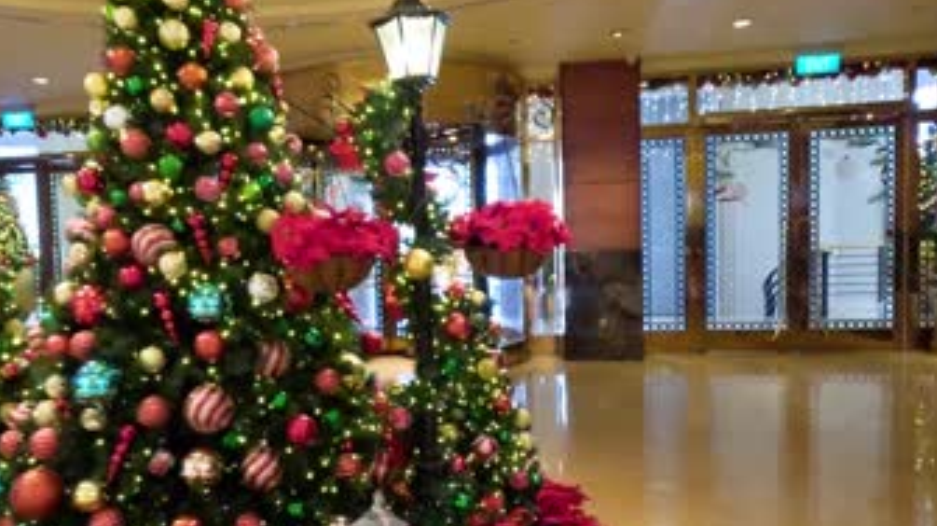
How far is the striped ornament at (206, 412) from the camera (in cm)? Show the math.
Edges: (208, 383), (208, 434)
Physical span ≈ 14.6 cm
Apparent span = 434 - 383 = 51 px
Focal length ≈ 760 px
Distance from the camera = focal length · physical span / apparent span = 760 · 14.6 / 51 = 217.6 cm
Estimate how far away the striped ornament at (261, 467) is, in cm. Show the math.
Edges: (262, 443), (262, 491)
Physical span ≈ 13.7 cm
Apparent span = 491 - 443 = 48 px
Distance from the camera = focal length · physical span / apparent span = 760 · 13.7 / 48 = 216.9 cm
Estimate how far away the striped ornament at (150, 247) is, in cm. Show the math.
Edges: (135, 258), (169, 229)
Physical span ≈ 13.2 cm
Apparent span = √((169 - 135)² + (258 - 229)²) = 45 px
Distance from the camera = focal length · physical span / apparent span = 760 · 13.2 / 45 = 222.9 cm
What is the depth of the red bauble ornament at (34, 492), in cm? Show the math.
Edges: (9, 493), (61, 493)
Physical span ≈ 15.2 cm
Apparent span = 61 - 9 = 52 px
Distance from the camera = focal length · physical span / apparent span = 760 · 15.2 / 52 = 222.2 cm
